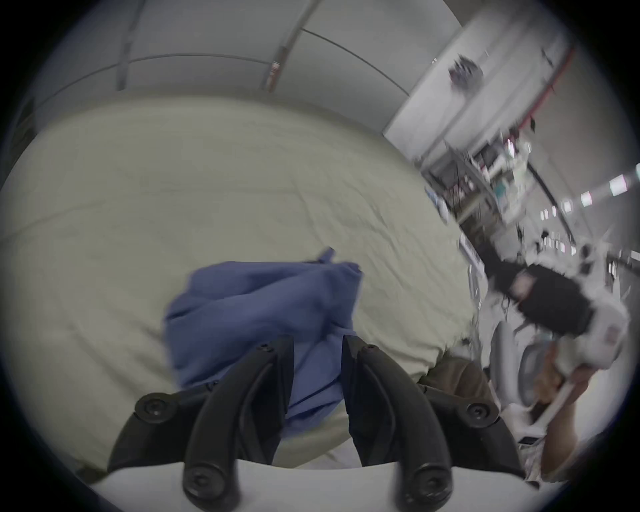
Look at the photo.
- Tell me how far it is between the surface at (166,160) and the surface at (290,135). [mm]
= 317
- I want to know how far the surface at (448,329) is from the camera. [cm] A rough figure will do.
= 34
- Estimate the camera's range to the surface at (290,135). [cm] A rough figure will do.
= 43
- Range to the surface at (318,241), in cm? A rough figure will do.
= 29
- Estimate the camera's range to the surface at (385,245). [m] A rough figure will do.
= 0.37
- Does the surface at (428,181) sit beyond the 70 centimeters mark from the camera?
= Yes.
